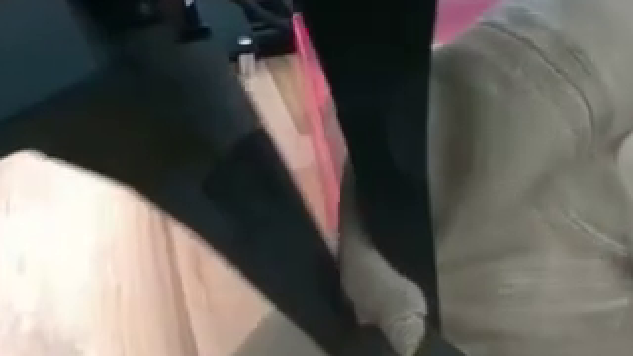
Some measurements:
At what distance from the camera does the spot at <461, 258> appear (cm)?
13.5 cm.
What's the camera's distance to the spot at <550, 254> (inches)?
5.5 in.
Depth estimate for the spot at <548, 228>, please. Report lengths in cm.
14.1 cm.
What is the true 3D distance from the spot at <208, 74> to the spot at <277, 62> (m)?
0.388 m.
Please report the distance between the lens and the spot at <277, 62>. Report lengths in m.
0.495 m.
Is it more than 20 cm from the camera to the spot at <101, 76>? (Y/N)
N.
